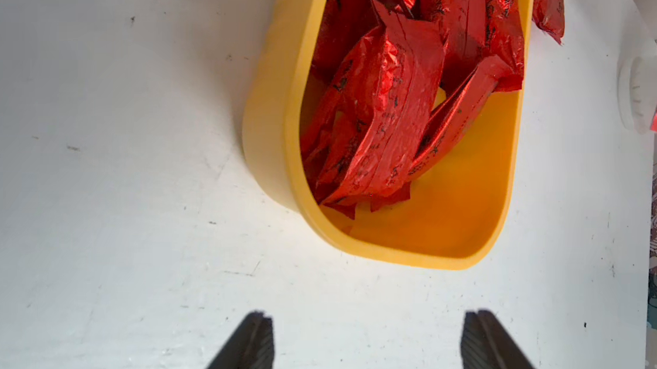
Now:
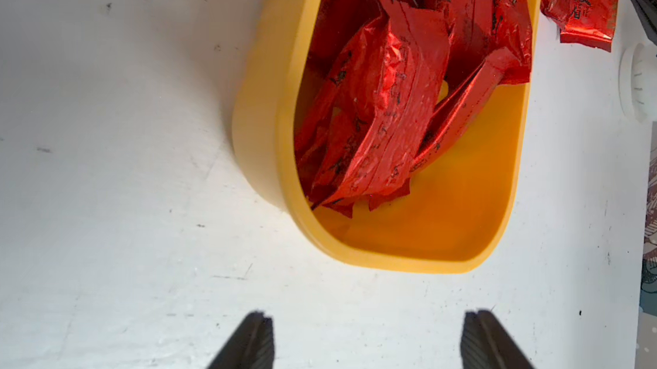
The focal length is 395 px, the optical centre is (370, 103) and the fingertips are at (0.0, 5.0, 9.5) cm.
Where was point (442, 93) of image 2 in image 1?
[438, 99]
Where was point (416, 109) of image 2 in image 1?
[412, 113]
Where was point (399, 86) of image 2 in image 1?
[396, 89]
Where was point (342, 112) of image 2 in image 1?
[344, 115]
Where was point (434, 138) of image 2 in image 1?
[431, 141]
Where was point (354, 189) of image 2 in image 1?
[355, 186]
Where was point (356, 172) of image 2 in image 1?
[357, 170]
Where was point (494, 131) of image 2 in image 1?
[489, 136]
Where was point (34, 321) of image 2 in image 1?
[61, 308]
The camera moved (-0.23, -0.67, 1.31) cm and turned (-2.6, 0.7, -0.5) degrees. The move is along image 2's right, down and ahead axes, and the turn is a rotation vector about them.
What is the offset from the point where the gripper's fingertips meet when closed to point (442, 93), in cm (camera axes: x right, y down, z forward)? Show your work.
Same point in image 1: (438, 99)
Lens distortion: small
Corrected for the turn = (438, 99) rotated by (2.6, -0.7, 0.5) degrees = (433, 82)
Parallax in y = 82 - 93 = -11 px
Pixels from centre = 82 - 103 = -21 px
Depth = (focal length * move down - pixels from centre * move ahead) / parallax = (395 * (-0.67) - (-21) * 1.31) / (-11) = (-264.65 - (-27.51)) / (-11) = -237.14 / (-11) = 21.6 cm
Right of the camera = (x - centre x) * depth / focal length = (442 - 370) * 21.6 / 395 = 3.9 cm
Down from the camera = (y - centre y) * depth / focal length = (93 - 103) * 21.6 / 395 = -0.5 cm
From the fingertips = (right, down, depth) - fingertips = (3.9, -0.5, 21.6) - (0.0, 5.0, 9.5) = (3.9, -5.5, 12.1) cm
Would the fingertips close on that exact spot? no
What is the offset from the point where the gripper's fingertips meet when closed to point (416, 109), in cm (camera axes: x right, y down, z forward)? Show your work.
Same point in image 1: (412, 113)
Lens distortion: small
Corrected for the turn = (412, 113) rotated by (2.6, -0.7, 0.5) degrees = (407, 95)
Parallax in y = 95 - 109 = -14 px
Pixels from centre = 95 - 103 = -8 px
Depth = (focal length * move down - pixels from centre * move ahead) / parallax = (395 * (-0.67) - (-8) * 1.31) / (-14) = (-264.65 - (-10.48)) / (-14) = -254.17 / (-14) = 18.2 cm
Right of the camera = (x - centre x) * depth / focal length = (416 - 370) * 18.2 / 395 = 2.1 cm
Down from the camera = (y - centre y) * depth / focal length = (109 - 103) * 18.2 / 395 = 0.3 cm
From the fingertips = (right, down, depth) - fingertips = (2.1, 0.3, 18.2) - (0.0, 5.0, 9.5) = (2.1, -4.7, 8.7) cm
Would the fingertips close on that exact spot? no
